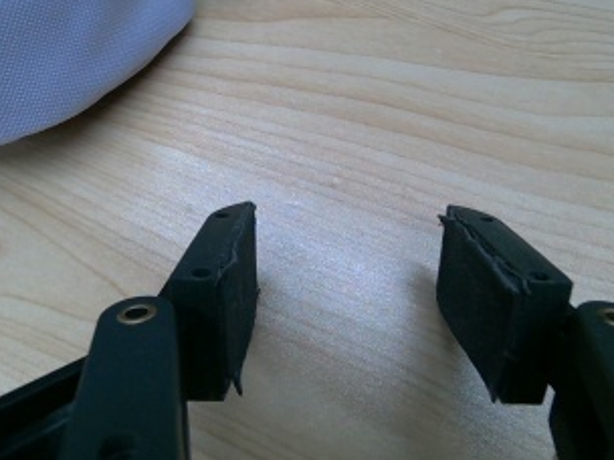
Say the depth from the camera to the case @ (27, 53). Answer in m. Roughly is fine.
0.10 m
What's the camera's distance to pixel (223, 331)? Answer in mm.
68 mm
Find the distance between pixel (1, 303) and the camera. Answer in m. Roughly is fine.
0.11 m
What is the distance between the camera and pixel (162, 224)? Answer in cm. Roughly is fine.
12 cm
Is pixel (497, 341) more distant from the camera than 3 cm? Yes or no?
yes
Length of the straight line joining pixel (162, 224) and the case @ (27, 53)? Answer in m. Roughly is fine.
0.05 m
